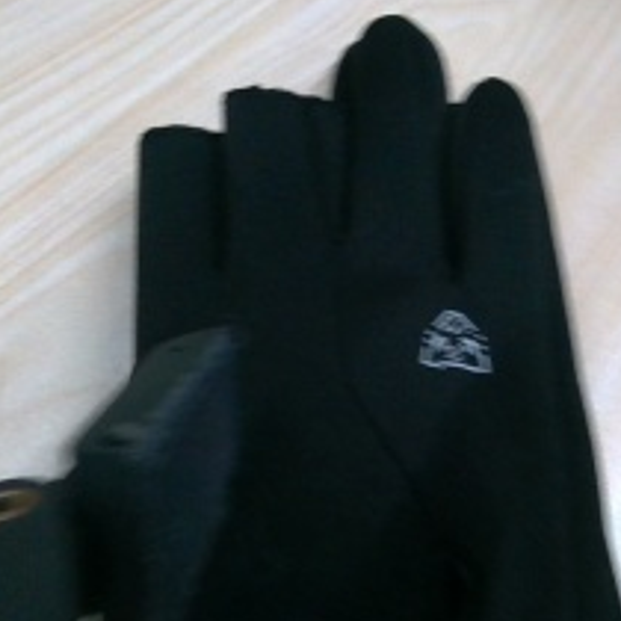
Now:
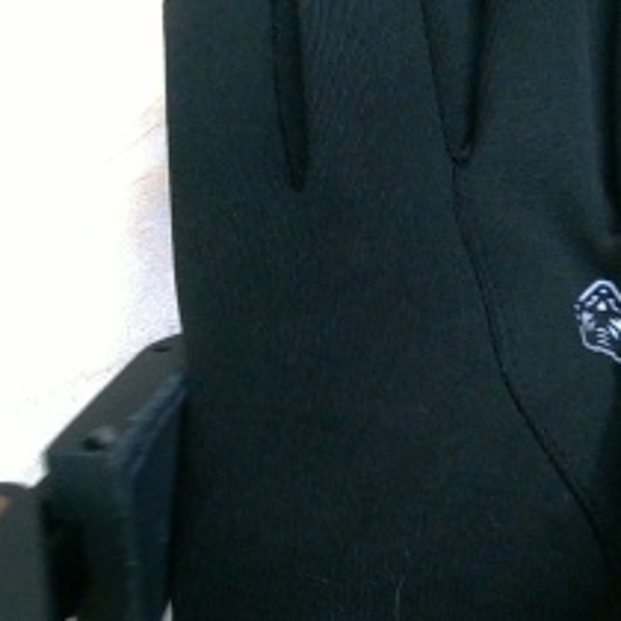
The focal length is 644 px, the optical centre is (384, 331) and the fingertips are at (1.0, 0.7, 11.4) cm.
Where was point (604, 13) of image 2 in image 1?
[440, 163]
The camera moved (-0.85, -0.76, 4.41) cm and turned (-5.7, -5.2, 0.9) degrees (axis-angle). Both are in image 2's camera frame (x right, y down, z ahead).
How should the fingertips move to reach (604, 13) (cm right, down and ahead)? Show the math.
Match in image 1: (440, 163)
Lens distortion: small
Without the rotation = (440, 163) rotated by (5.7, 5.2, -0.9) degrees = (499, 89)
Disparity in x = 499 - 604 = -105 px
Pixels from centre = 499 - 384 = 115 px
Depth = (focal length * move right - pixels from centre * move ahead) / disparity = (644 * (-0.85) - 115 * 4.41) / (-105) = (-547.4 - 507.15) / (-105) = -1054.55 / (-105) = 10.0 cm
Right of the camera = (x - centre x) * depth / focal length = (604 - 384) * 10.0 / 644 = 3.4 cm
Down from the camera = (y - centre y) * depth / focal length = (13 - 331) * 10.0 / 644 = -4.9 cm
Offset = (right, down, depth) - fingertips = (3.4, -4.9, 10.0) - (1.0, 0.7, 11.4) = (2.4, -5.6, -1.4) cm
Between the fingers? no
